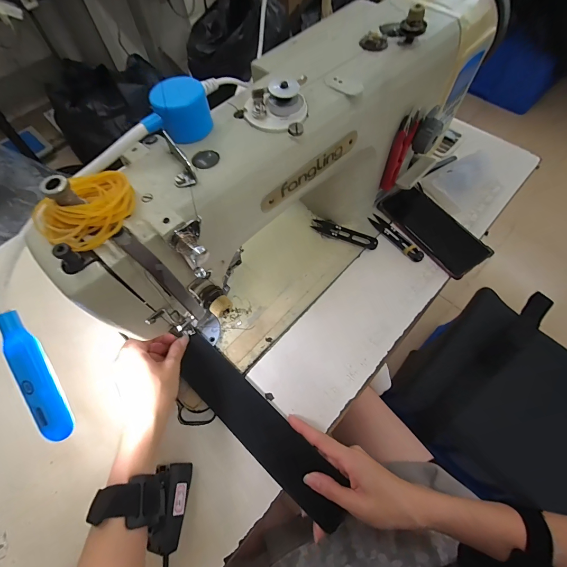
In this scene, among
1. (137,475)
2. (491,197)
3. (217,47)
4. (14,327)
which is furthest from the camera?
(217,47)

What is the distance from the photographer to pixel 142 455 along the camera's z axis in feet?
0.859

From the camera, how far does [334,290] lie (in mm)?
423

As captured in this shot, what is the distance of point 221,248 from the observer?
0.264 m

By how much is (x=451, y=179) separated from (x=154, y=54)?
1536 mm

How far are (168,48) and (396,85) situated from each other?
4.978 ft

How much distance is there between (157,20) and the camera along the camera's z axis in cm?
126.7

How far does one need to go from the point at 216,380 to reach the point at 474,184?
1.557ft

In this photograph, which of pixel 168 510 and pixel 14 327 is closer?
pixel 14 327

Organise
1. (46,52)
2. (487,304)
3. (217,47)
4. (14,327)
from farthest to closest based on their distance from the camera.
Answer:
(46,52), (217,47), (487,304), (14,327)

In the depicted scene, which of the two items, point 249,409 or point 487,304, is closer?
point 249,409

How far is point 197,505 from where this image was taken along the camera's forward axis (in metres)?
0.324

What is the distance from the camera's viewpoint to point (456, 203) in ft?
1.498

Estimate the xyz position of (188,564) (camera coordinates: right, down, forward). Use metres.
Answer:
(-0.094, 0.278, 0.300)

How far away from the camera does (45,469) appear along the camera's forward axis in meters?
0.333

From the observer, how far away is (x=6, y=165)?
47.75 inches

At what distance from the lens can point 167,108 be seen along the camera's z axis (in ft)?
0.704

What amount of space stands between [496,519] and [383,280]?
28.0 cm

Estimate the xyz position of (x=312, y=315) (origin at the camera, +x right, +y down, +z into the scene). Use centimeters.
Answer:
(4.0, 4.3, 40.9)

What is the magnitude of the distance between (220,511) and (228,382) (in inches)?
5.07

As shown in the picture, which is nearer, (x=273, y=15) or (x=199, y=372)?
(x=199, y=372)

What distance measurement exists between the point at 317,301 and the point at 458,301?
3.380 ft

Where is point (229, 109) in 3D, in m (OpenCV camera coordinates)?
(-0.046, -0.148, 0.258)
